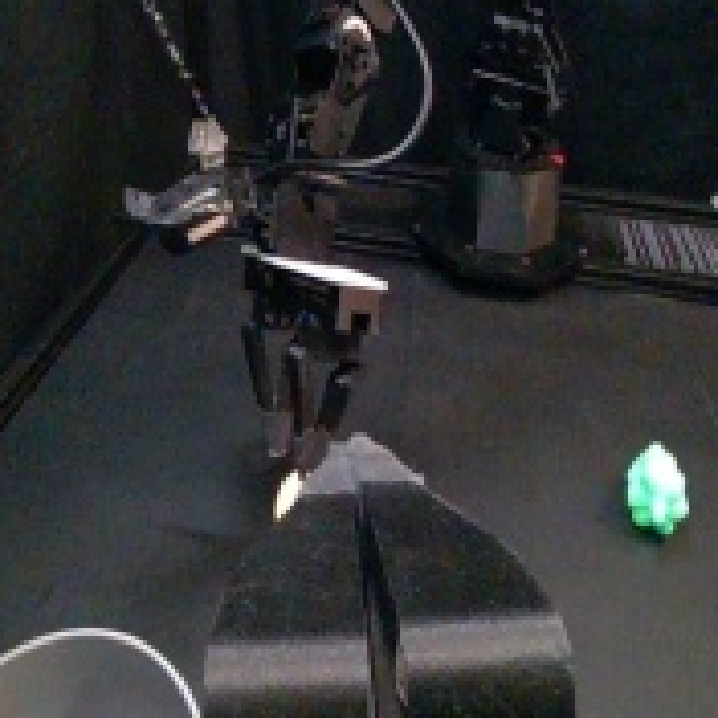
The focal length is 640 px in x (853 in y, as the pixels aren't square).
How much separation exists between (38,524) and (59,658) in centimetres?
24.4

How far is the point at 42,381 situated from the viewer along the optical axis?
64.9 cm

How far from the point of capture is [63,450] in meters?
0.579

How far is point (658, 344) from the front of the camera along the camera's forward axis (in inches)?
27.79

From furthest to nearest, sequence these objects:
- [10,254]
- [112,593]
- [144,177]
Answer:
[144,177] > [10,254] > [112,593]

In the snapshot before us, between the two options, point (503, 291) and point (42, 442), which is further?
point (503, 291)

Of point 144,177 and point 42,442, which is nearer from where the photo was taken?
point 42,442

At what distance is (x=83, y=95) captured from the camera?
77.4 centimetres

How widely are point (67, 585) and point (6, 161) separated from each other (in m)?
0.372

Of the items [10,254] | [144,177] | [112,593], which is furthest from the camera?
[144,177]

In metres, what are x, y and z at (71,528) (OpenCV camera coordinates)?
(-0.237, 0.104, 0.513)

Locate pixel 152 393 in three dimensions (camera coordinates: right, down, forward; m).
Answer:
(-0.210, 0.026, 0.638)

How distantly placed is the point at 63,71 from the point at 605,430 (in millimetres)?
669

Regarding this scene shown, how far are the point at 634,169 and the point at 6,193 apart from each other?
89.3cm

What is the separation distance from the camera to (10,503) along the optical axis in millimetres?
530

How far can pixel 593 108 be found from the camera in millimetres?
997

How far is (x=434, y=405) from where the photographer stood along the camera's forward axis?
2.106ft

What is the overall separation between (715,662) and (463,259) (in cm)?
44.0

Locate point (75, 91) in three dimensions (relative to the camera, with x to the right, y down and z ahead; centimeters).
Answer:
(-35.0, -24.7, 75.9)

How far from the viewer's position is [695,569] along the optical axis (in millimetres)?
500

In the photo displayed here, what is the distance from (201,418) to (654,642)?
0.402 meters

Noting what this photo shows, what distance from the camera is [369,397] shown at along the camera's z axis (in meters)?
0.639
